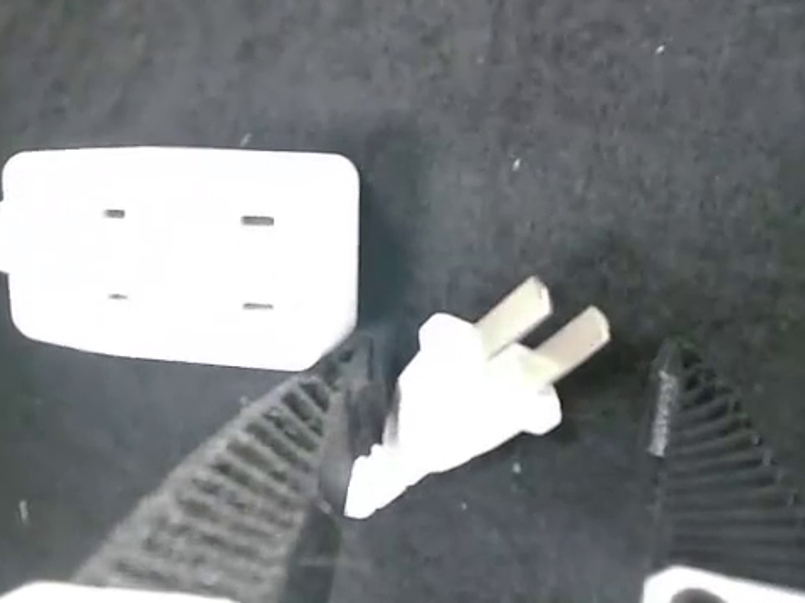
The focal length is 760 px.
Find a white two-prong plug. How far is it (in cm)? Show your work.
Position in the image: (481, 383)
Edge pixels: (429, 318), (491, 449)
Apparent size = √((491 − 429)² + (449 − 318)²) = 145 px
Physical size ≈ 2.2 cm
Distance from the camera = focal length × physical size / apparent size = 760 × 2.2 / 145 = 11.5 cm
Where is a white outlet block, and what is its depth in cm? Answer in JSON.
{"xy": [177, 257], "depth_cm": 10.4}
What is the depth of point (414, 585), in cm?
12.9
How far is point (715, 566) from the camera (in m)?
0.082
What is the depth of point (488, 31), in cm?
11.1
